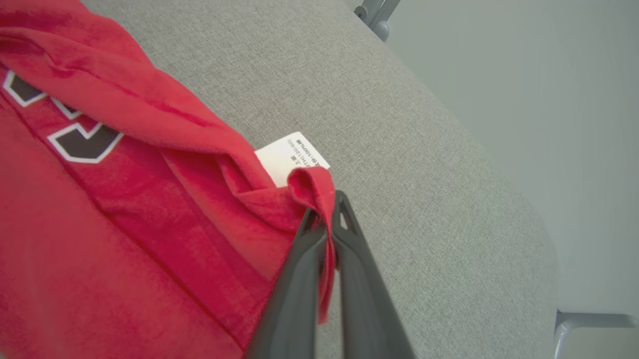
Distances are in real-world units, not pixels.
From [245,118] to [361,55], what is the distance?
6.66 inches

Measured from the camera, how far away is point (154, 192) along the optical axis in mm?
134

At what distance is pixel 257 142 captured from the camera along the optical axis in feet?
0.582

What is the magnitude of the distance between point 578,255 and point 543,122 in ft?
1.194

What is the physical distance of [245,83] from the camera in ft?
0.628

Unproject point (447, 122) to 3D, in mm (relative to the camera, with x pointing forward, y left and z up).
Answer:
(301, -158, 68)

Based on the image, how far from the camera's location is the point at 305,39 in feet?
0.788

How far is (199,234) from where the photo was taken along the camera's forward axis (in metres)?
0.134

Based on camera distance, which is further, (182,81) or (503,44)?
(503,44)

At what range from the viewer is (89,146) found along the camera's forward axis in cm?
13.5

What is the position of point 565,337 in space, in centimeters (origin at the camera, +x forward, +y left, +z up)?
(65.7, -70.6, -45.9)

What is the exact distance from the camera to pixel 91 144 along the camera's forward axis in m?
0.135

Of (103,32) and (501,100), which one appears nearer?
(103,32)

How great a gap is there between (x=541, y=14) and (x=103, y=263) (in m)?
0.636

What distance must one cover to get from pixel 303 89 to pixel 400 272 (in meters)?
0.170

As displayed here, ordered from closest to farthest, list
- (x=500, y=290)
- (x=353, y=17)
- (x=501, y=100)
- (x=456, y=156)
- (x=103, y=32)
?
(x=103, y=32) < (x=500, y=290) < (x=456, y=156) < (x=353, y=17) < (x=501, y=100)

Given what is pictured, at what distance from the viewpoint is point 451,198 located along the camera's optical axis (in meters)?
0.242

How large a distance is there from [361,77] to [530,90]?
425 millimetres

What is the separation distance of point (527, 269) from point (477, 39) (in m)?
0.437

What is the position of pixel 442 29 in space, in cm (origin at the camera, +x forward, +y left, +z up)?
(50.5, -25.7, 31.1)

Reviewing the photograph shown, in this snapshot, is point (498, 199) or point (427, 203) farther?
point (498, 199)

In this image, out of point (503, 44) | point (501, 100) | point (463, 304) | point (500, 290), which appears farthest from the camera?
point (501, 100)

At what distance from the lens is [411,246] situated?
0.200 metres
